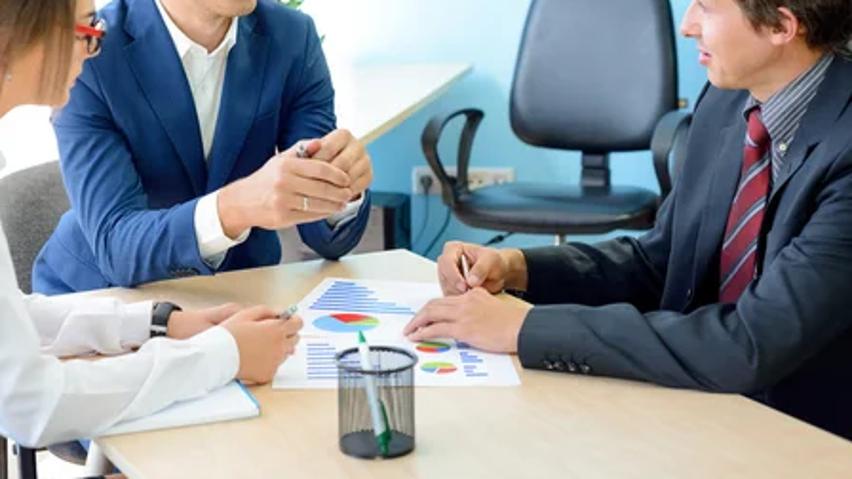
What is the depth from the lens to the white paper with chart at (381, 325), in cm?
181.0
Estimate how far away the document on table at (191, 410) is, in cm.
155.3
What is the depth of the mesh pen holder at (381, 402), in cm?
145.4
